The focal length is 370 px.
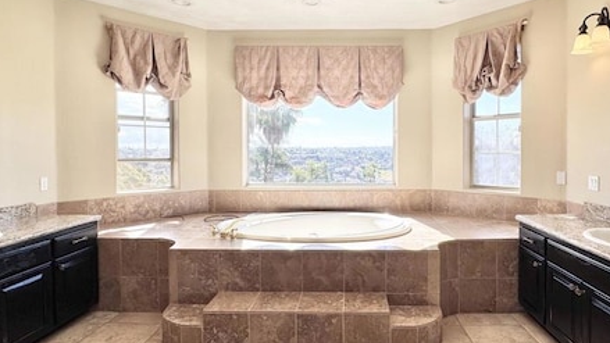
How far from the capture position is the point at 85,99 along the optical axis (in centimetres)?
349

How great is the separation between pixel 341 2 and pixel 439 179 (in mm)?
2053

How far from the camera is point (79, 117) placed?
3476mm

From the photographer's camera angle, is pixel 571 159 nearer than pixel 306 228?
Yes

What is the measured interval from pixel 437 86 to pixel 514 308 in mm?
2244

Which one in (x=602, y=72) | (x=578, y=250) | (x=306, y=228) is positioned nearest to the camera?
(x=578, y=250)

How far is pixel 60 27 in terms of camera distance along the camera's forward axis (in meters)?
3.34

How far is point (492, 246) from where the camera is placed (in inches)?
109

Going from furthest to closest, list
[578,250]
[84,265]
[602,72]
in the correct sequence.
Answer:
[84,265] → [602,72] → [578,250]

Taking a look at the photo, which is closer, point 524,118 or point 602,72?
point 602,72

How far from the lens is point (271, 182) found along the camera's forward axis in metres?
4.18

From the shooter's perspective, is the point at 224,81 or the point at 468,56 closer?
the point at 468,56

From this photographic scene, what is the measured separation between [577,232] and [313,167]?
2610 mm

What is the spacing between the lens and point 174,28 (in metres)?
3.86

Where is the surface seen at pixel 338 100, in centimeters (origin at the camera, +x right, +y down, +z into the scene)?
(38, -77, 389)

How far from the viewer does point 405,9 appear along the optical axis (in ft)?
10.6

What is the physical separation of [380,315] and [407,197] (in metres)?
1.84

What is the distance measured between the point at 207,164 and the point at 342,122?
61.1 inches

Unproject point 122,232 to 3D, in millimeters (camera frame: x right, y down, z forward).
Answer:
(-1485, 499, 3286)

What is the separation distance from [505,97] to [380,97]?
1.24 metres

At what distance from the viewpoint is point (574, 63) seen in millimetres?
2679

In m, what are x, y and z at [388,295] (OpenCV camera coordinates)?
(0.60, 0.86, 2.56)

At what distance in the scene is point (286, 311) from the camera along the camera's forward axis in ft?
7.81
